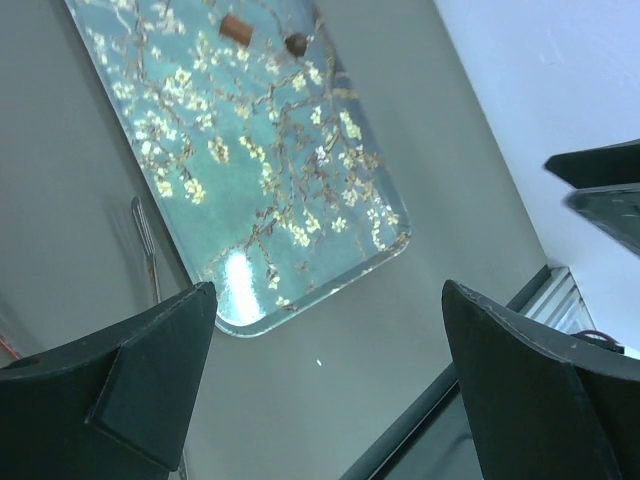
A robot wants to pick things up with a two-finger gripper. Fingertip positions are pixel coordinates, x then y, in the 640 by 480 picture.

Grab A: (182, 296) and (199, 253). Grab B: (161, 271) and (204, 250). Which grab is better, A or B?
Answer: B

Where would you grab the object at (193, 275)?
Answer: [[162, 250], [190, 239]]

